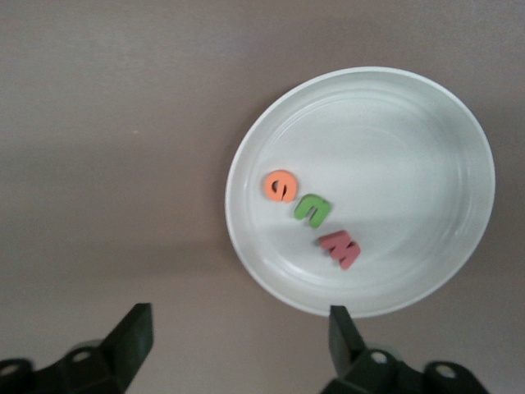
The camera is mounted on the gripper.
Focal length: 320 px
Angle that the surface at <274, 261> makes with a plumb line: 60 degrees
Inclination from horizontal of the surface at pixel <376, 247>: 1 degree
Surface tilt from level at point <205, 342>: 0 degrees
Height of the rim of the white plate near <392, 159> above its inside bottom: 2.1 centimeters
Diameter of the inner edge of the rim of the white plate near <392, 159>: 19.0 centimeters
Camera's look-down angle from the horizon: 71 degrees
